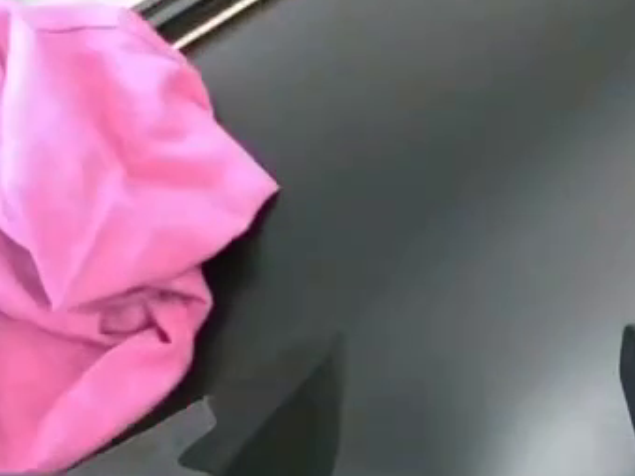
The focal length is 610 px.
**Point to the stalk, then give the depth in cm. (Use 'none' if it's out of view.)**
none

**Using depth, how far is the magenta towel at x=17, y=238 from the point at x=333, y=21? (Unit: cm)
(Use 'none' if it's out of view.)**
20.3

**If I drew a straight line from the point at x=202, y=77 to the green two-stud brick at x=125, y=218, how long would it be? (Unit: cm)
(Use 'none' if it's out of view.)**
none

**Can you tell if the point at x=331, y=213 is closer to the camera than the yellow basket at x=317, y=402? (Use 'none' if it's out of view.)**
none

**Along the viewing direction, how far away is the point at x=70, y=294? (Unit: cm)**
25.3

